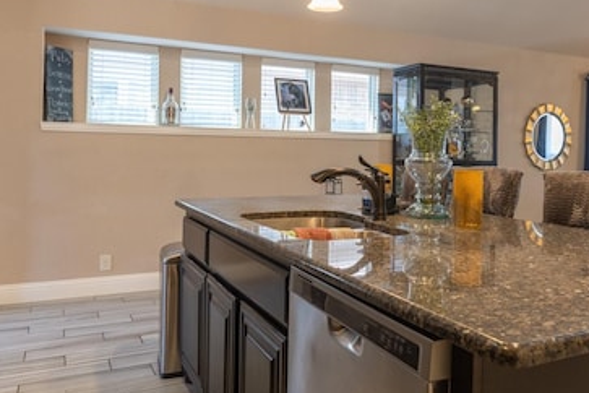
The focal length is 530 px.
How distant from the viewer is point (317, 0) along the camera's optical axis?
261 cm

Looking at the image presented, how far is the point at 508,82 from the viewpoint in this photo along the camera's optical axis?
5.83 m

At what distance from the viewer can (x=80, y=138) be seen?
4183mm

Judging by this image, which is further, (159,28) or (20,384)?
(159,28)

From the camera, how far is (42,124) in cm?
406

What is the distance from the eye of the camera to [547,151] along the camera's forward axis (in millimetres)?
6152

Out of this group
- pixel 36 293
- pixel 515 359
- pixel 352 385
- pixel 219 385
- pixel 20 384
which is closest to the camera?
pixel 515 359

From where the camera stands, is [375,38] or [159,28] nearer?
[159,28]

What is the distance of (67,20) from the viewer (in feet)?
13.2

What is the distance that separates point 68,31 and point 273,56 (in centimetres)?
170

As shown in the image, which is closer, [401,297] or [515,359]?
[515,359]

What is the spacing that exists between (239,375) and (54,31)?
3325 millimetres

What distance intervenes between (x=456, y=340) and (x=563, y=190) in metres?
1.70

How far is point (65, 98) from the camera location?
4285 mm

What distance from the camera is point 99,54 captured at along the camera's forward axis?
4.44 metres

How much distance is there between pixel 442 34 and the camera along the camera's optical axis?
530 centimetres

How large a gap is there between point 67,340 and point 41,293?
2.99 feet

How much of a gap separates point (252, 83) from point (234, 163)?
0.80m

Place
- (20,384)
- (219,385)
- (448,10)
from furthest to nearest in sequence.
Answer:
1. (448,10)
2. (20,384)
3. (219,385)

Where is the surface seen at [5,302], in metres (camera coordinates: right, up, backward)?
(-2.05, -0.74, -4.08)

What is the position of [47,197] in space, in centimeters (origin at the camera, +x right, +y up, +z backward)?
(-181, 1, -413)

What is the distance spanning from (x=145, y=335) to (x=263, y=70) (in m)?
2.59

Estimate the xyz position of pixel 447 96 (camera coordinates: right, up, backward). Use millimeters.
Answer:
(1586, 1036, -5344)
